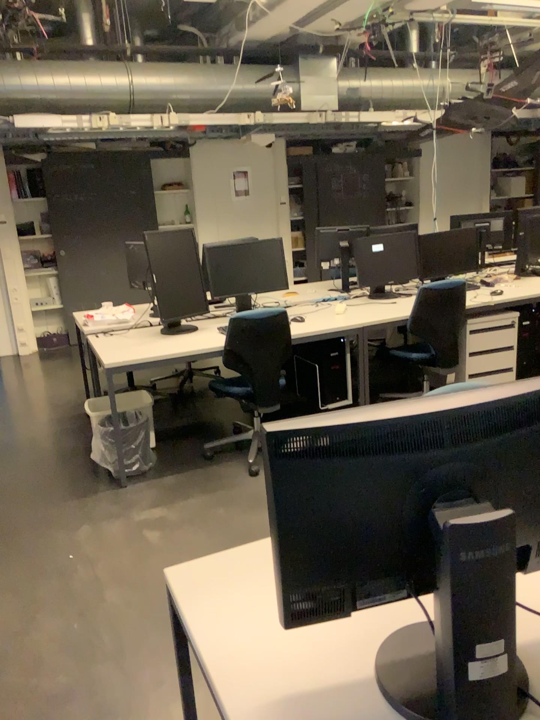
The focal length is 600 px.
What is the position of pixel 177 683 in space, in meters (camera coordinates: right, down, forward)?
(-0.23, 0.81, 1.47)

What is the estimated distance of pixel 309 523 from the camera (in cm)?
91

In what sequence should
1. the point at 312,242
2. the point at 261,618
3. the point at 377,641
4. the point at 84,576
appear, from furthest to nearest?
the point at 312,242 > the point at 84,576 > the point at 261,618 > the point at 377,641

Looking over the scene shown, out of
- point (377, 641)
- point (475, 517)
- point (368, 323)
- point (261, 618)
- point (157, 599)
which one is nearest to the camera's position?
point (475, 517)

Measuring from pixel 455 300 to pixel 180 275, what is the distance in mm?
1743

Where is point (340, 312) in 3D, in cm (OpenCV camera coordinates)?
(49, -27, 407)

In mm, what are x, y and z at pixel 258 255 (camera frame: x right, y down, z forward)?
(-68, -655, 4070)

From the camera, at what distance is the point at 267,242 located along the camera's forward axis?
13.6ft

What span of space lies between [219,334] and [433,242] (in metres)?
2.23

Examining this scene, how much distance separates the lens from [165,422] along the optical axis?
13.4ft

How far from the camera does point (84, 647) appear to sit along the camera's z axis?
84.6 inches

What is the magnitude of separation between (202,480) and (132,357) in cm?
80

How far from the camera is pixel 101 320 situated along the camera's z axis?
13.7 ft

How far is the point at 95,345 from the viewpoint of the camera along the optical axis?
3.53 meters

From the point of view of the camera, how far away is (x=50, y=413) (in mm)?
4590

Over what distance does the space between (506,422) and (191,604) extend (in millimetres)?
723

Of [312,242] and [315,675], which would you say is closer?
[315,675]

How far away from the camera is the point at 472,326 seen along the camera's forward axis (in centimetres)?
420

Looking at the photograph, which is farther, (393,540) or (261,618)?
(261,618)

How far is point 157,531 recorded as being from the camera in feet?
9.42

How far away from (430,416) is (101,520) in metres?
2.48

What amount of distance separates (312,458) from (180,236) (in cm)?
303
